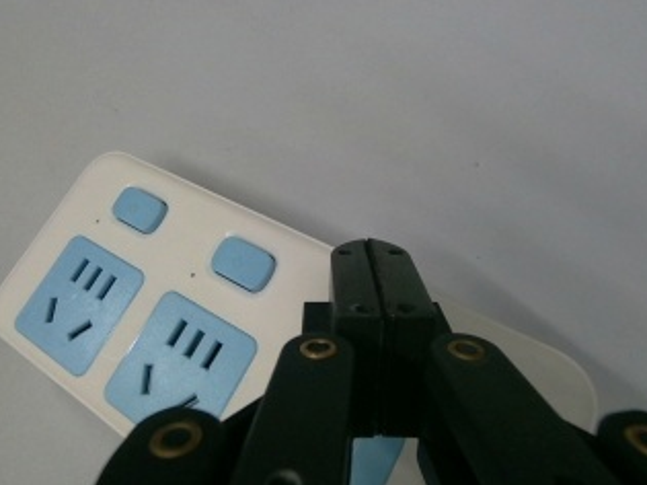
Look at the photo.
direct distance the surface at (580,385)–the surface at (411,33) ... 13.8 cm
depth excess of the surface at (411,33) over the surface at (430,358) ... 10.4 cm
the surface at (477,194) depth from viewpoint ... 14.5 cm
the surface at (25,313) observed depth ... 13.6 cm
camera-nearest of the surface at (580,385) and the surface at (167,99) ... the surface at (580,385)
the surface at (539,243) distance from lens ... 13.5 cm
